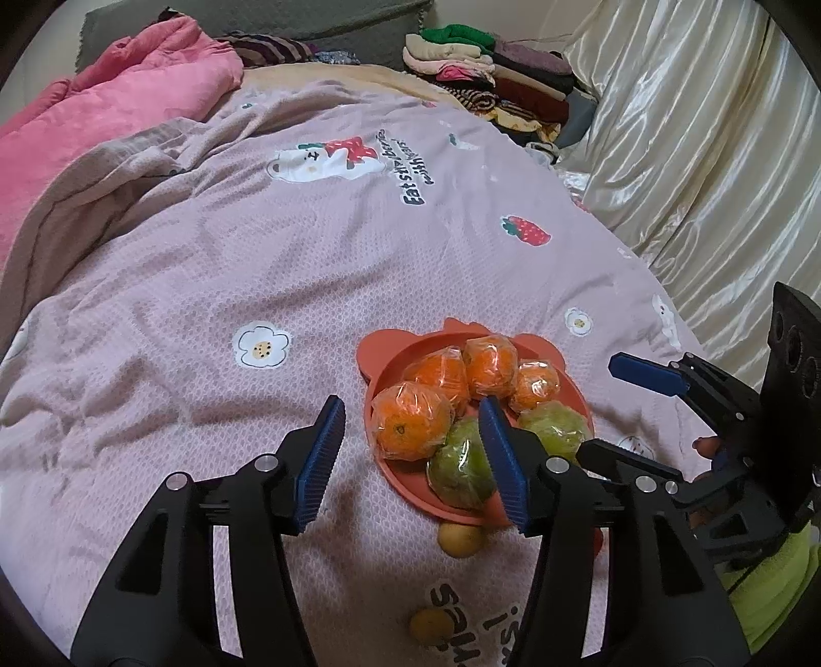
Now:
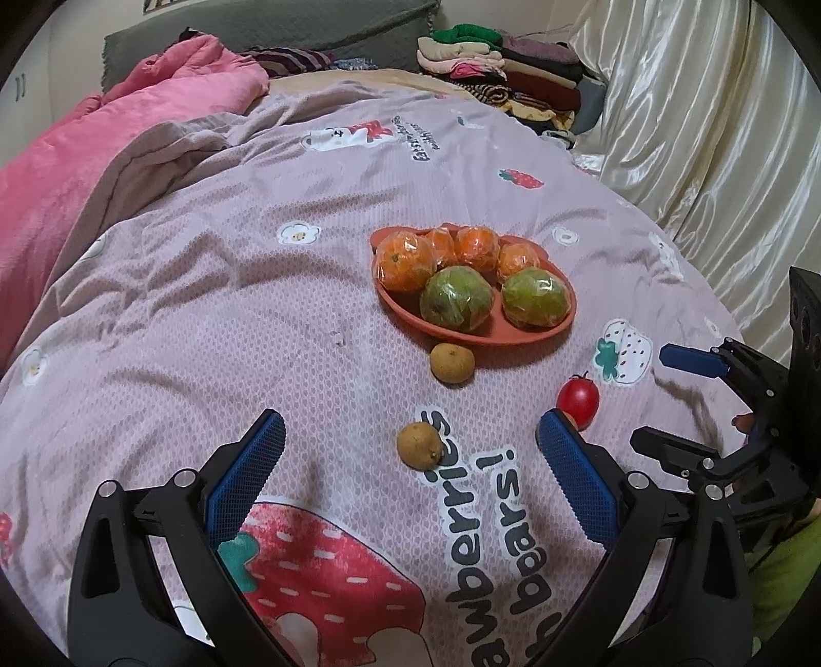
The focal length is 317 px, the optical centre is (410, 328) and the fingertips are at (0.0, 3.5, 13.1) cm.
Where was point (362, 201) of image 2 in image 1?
[343, 286]
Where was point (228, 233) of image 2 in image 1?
[168, 356]
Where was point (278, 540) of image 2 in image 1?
out of view
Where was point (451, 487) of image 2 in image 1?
[460, 650]
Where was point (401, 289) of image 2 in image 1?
[404, 459]
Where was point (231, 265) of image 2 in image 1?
[178, 400]
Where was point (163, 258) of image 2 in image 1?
[93, 383]
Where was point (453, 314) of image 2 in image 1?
[470, 496]
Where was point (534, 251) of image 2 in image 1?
[553, 367]
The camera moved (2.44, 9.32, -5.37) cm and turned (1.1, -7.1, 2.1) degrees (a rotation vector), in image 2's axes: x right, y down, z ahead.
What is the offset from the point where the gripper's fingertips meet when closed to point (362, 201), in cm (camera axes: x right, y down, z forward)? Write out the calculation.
In image 1: (343, 286)
Lens distortion: too large to triangulate
Depth ≈ 27.5 cm
Right of the camera ≈ -4.4 cm
Down from the camera ≈ -11.8 cm
Offset = (right, down, depth) - fingertips = (-4.4, -11.8, 27.5) - (0.0, 3.5, 13.1) = (-4.4, -15.3, 14.4) cm
If I closed now, would that point be between the fingertips? no
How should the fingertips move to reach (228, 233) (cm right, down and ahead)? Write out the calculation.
In image 1: (168, 356)
Lens distortion: too large to triangulate
Depth ≈ 21.5 cm
Right of the camera ≈ -14.5 cm
Down from the camera ≈ -7.6 cm
Offset = (right, down, depth) - fingertips = (-14.5, -7.6, 21.5) - (0.0, 3.5, 13.1) = (-14.5, -11.1, 8.4) cm
If I closed now, would that point be between the fingertips? no
